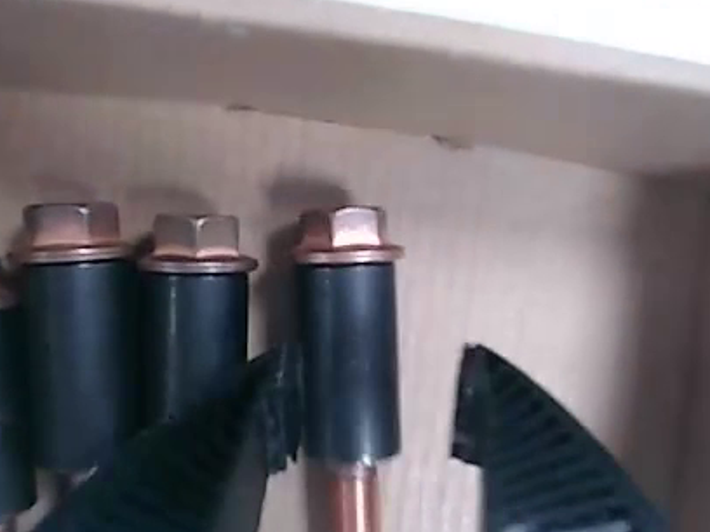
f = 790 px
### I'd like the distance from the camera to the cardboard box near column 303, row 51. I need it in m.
0.111 metres

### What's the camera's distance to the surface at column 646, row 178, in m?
0.160 metres

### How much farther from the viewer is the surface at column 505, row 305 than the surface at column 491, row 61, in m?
0.044 metres

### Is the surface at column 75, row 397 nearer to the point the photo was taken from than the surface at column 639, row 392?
Yes

